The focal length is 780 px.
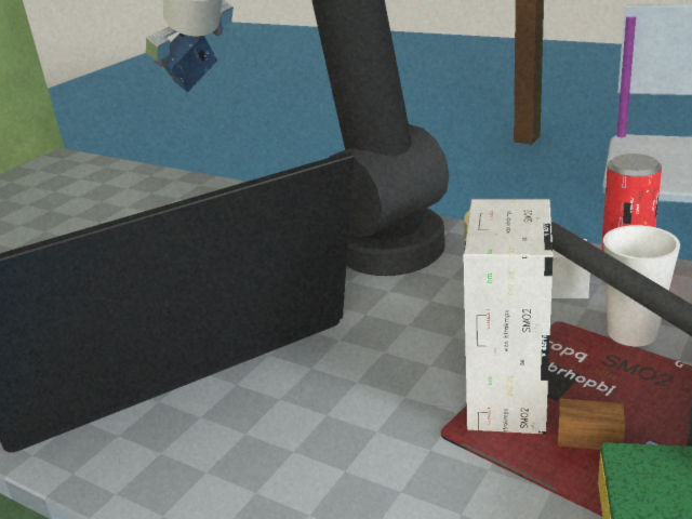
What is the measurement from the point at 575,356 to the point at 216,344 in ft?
1.111

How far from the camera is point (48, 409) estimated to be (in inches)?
26.85

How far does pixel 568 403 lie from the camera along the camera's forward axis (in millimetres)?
637

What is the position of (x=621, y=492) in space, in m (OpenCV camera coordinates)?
(0.189, 0.160, 0.531)

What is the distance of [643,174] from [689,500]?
1.168ft

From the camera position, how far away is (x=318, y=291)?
0.769 meters

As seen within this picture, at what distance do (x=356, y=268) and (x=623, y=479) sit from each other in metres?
0.435

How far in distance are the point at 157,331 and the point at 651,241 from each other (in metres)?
0.463

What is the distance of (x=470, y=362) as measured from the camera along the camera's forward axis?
2.045 ft

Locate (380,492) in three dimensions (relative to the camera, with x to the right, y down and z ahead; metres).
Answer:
(0.027, 0.182, 0.611)

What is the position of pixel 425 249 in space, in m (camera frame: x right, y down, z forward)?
(0.091, -0.012, 0.894)

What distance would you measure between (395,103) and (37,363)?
1.468 ft

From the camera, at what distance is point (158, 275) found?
2.127 ft

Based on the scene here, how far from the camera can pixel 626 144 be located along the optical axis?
2.326 metres

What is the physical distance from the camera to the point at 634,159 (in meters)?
0.795

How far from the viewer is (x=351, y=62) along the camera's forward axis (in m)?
0.827

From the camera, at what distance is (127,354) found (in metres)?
0.688

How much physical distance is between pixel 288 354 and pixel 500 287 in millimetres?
276
